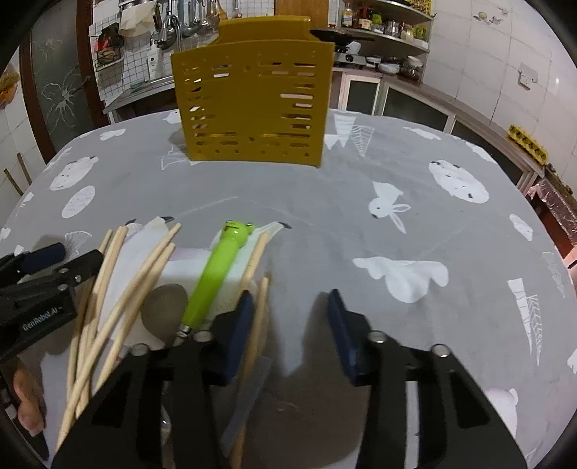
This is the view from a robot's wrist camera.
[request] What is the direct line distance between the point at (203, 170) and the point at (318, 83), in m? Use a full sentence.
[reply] The actual distance between the point at (203, 170) and the point at (318, 83) is close to 0.143 m.
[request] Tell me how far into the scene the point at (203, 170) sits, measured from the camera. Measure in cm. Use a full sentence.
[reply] The camera is separated from the point at (203, 170) by 21.4 cm.
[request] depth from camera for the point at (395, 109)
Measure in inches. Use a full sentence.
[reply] From where the picture was taken, the point at (395, 109) is about 44.2 in away.
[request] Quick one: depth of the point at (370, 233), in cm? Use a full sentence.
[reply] From the viewpoint of this photo, the point at (370, 233) is 16.5 cm away.
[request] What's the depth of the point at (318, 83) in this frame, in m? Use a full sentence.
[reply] The point at (318, 83) sits 0.160 m from the camera.
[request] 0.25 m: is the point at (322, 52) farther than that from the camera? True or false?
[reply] False
